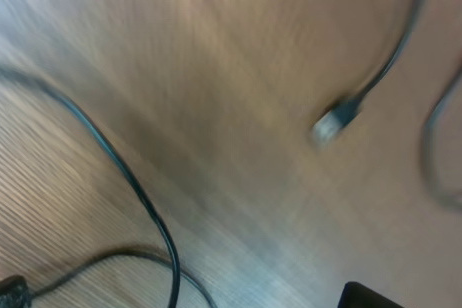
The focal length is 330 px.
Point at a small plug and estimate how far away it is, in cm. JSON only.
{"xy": [342, 113], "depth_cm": 19.2}
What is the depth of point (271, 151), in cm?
18.6
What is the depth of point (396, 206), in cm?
23.7
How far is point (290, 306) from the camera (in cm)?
23.1
